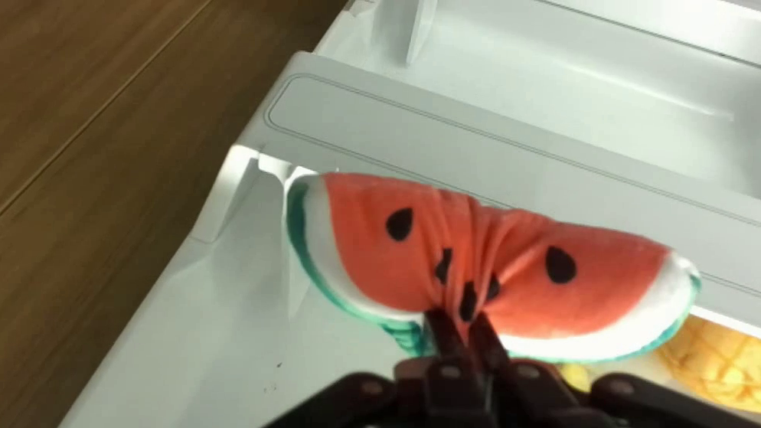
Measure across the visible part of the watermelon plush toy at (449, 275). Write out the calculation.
Real span ≈ 11.6 cm
Opposite edges: (290, 238), (676, 329)
Span in the image = √((676 − 290)² + (329 − 238)²) = 397 px
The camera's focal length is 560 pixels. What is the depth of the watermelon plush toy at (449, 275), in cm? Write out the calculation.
Depth = focal length × real span ÷ span in the image = 560 × 11.6 ÷ 397 = 16.4 cm
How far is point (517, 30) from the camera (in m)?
0.62
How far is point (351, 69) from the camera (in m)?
0.34
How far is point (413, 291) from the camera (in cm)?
16.4
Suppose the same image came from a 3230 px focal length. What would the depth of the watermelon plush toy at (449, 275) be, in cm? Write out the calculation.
Depth = focal length × real span ÷ span in the image = 3230 × 11.6 ÷ 397 = 94.4 cm
